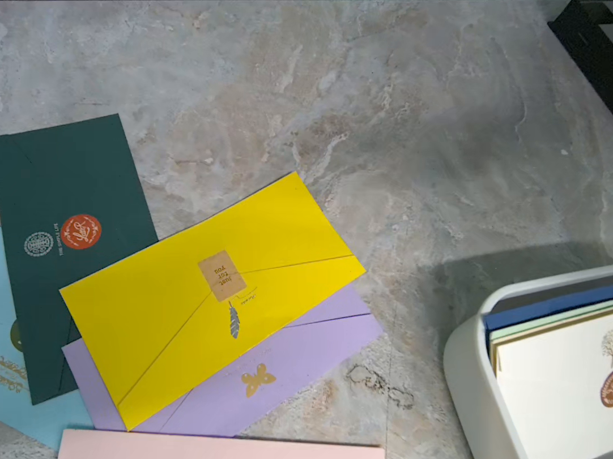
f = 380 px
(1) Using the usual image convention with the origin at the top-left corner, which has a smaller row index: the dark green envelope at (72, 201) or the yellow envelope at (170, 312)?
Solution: the dark green envelope
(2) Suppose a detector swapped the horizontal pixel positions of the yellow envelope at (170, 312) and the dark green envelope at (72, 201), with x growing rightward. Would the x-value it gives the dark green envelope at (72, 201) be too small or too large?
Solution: too large
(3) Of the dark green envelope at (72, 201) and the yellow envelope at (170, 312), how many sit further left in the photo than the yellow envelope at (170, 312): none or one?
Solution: one
